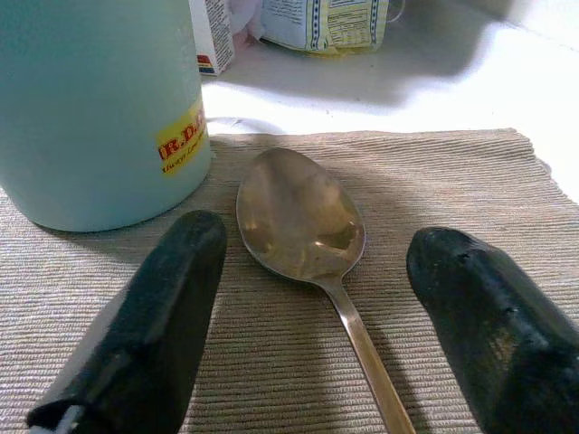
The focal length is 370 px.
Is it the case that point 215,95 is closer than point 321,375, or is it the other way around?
point 321,375

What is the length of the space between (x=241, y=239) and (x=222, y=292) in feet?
0.064

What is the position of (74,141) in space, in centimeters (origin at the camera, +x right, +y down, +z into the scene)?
(-5.6, -1.9, 9.4)

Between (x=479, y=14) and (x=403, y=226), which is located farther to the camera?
(x=479, y=14)

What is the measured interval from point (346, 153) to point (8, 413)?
133mm

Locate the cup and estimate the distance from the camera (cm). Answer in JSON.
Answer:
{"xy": [90, 108], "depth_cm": 9.0}

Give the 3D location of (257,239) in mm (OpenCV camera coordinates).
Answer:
(-10, 8, 113)

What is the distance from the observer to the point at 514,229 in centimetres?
11.9

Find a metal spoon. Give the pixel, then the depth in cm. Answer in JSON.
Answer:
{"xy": [304, 221], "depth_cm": 11.8}

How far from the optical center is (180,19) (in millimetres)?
99

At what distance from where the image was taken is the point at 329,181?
133 millimetres

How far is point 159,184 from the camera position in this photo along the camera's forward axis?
11.3 centimetres

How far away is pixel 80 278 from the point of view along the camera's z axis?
0.106m

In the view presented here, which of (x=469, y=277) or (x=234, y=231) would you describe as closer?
(x=469, y=277)

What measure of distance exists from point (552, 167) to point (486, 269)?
0.103m

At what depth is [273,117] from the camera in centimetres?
18.2

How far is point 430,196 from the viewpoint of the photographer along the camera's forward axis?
0.132 meters

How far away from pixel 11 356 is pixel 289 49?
242 millimetres

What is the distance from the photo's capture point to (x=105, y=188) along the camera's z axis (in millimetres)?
105
